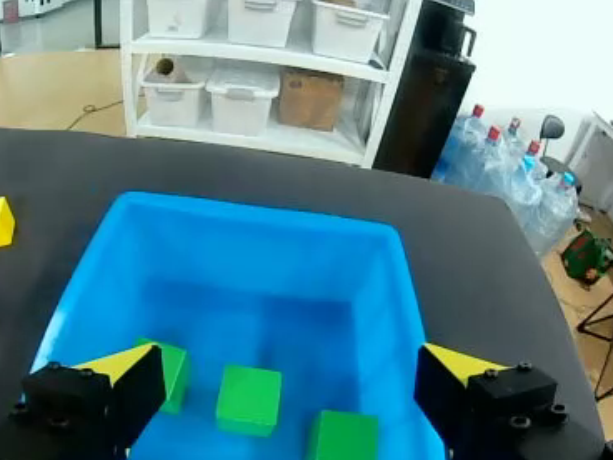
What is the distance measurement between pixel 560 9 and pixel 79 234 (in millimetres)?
2211

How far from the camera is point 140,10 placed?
1.23 metres

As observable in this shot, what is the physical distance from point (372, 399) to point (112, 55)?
10.837 feet

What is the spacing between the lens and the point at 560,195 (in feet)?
3.83

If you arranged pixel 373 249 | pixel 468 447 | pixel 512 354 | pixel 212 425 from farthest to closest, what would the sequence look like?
pixel 512 354
pixel 373 249
pixel 212 425
pixel 468 447

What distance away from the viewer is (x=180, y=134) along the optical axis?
4.746ft

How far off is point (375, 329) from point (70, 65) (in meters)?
3.27

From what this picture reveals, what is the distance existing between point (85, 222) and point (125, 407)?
9.12 inches

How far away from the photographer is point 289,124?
5.198ft

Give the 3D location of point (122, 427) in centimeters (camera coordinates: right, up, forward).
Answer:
(-5.2, -5.6, 7.8)

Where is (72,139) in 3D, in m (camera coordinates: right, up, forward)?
(-0.278, 0.108, 0.342)

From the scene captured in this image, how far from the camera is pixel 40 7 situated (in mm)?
2234

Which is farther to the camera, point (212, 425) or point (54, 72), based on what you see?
point (54, 72)

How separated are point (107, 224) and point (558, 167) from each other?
5.809ft

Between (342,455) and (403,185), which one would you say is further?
(403,185)

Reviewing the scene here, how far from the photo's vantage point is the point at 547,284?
0.991 feet

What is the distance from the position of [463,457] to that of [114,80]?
2734mm

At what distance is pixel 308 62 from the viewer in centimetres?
124.3

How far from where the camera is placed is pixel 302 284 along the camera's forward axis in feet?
0.76

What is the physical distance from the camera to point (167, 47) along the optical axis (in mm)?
1176

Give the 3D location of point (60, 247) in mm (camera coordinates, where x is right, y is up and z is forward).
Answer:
(-200, -15, 237)

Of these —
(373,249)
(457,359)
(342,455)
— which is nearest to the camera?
(457,359)

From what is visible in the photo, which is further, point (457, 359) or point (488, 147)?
point (488, 147)
